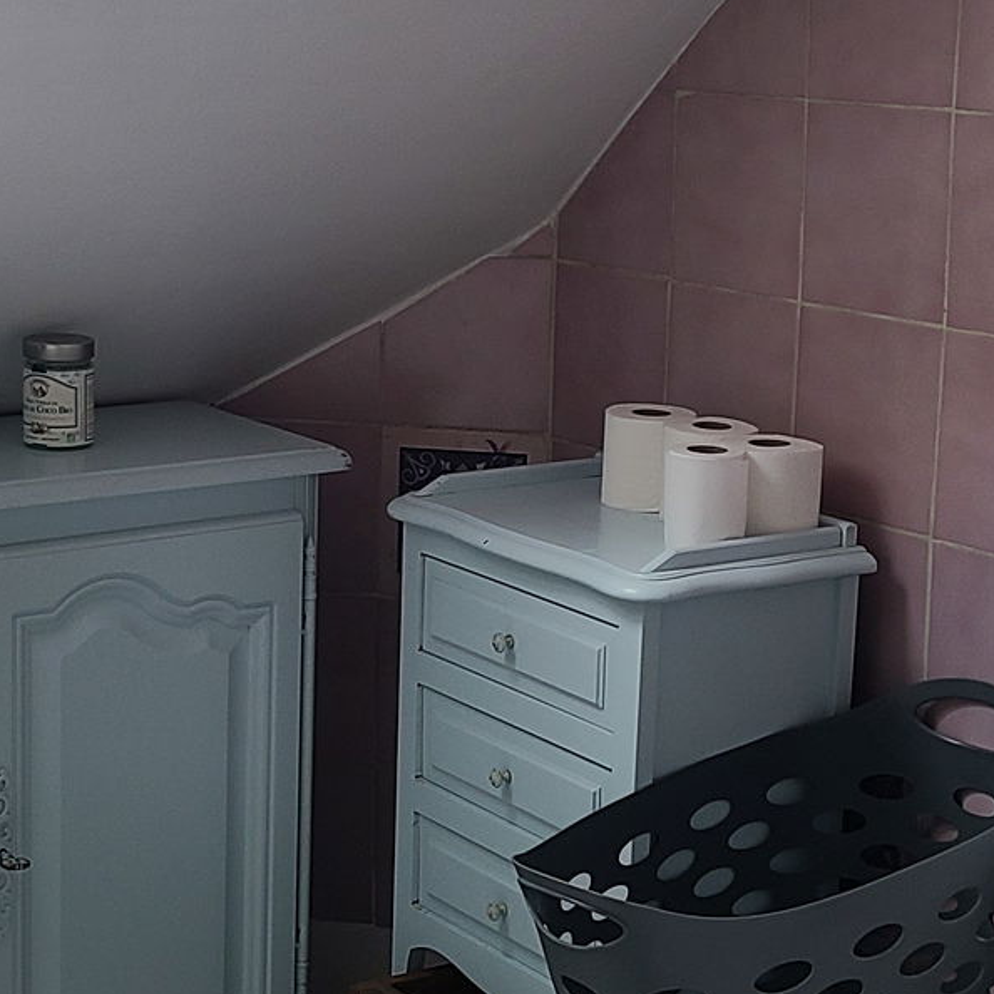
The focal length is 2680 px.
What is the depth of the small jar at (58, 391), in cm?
285.0
